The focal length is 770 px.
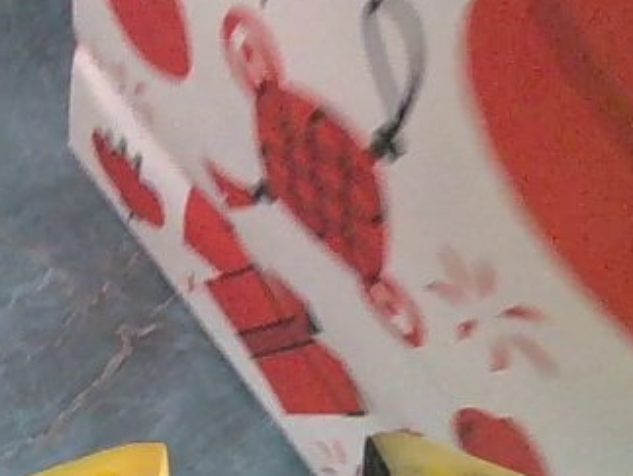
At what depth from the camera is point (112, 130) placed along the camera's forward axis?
215mm

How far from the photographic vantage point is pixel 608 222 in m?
0.09

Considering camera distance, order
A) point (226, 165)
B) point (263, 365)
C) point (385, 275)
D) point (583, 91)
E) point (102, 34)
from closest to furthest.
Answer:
point (583, 91), point (385, 275), point (226, 165), point (102, 34), point (263, 365)

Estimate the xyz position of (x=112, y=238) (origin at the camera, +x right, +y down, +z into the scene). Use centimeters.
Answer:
(-6.7, 0.0, 24.8)

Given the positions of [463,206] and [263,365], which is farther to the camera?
[263,365]

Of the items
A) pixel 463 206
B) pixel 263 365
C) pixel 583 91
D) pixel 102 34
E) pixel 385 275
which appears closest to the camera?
pixel 583 91

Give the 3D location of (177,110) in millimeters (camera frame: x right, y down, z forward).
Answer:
(-31, -29, 171)

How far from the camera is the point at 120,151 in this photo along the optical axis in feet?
0.72

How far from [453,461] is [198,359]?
0.17 m

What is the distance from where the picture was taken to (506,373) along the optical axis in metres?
0.12

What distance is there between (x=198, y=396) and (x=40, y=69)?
0.416ft

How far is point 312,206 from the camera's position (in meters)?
0.14

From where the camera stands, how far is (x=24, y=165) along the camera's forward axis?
9.67 inches

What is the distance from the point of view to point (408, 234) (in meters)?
0.12

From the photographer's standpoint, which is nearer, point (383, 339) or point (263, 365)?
point (383, 339)

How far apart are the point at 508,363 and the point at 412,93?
0.04m

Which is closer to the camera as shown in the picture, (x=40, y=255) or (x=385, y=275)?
(x=385, y=275)

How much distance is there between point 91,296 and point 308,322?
3.71 inches

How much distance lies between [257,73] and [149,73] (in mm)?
49

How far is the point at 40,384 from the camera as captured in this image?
0.723 ft

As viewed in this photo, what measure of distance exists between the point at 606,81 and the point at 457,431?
0.08 metres

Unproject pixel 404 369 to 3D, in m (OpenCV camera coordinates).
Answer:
(0.016, 0.024, 0.146)

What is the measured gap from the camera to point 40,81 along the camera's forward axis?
26.1cm
